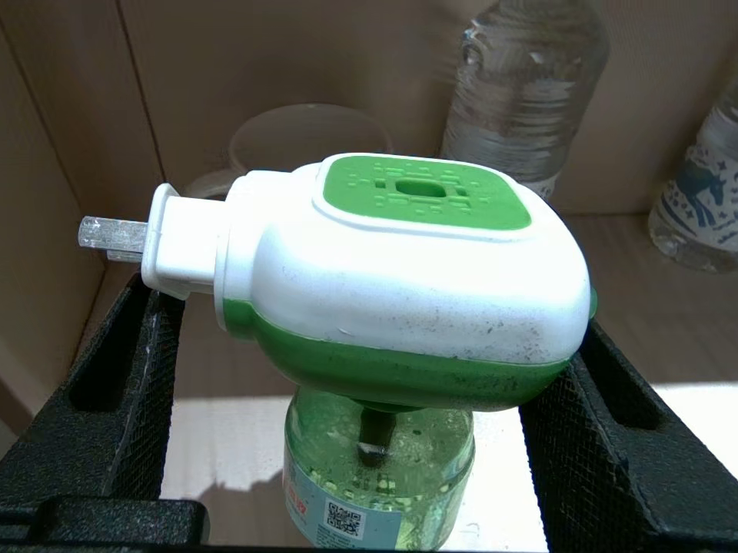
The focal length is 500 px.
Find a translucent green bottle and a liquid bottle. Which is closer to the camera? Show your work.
Translucent green bottle: pixel (379, 463), depth ~ 9.4 cm
Liquid bottle: pixel (536, 43), depth ~ 22.9 cm
Compare the depths: 9.4 < 22.9
Answer: translucent green bottle
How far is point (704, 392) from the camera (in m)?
0.273
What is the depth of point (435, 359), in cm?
6.4
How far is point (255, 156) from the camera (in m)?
0.282
